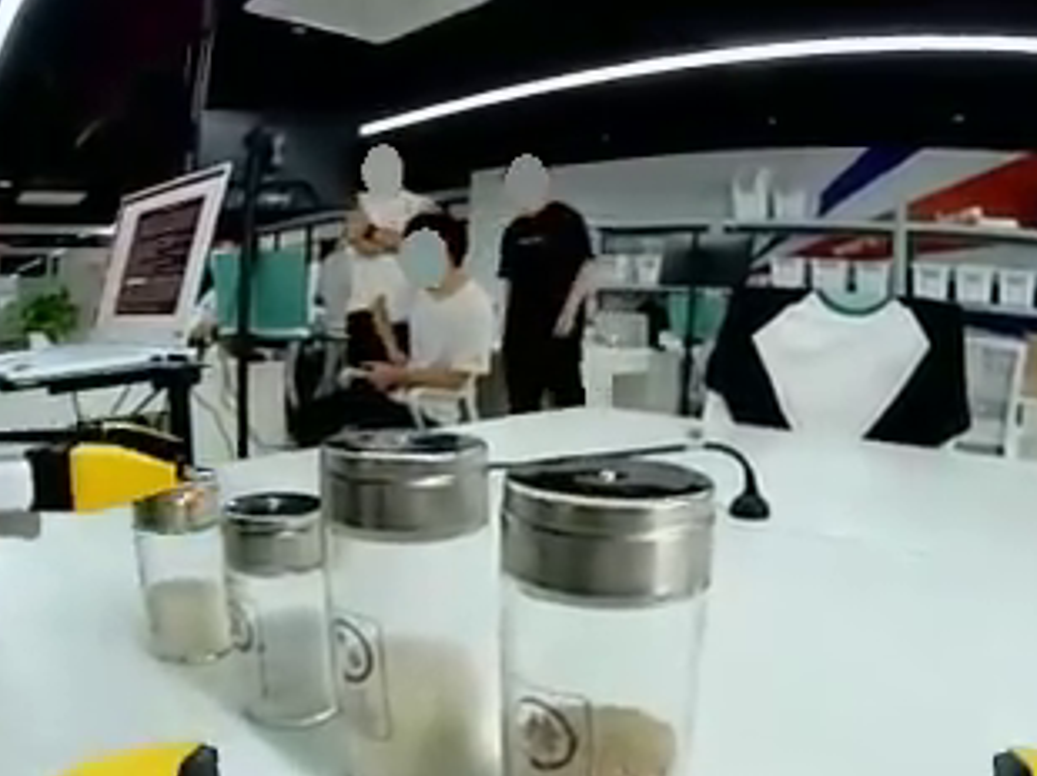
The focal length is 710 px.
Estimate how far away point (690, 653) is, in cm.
17.0
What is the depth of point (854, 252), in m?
4.760
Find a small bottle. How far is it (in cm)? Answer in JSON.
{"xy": [272, 526], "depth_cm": 23.4}
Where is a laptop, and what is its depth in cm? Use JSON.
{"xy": [168, 222], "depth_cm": 80.8}
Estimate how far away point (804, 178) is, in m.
4.885
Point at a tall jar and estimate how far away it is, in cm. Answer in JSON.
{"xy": [607, 543], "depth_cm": 15.4}
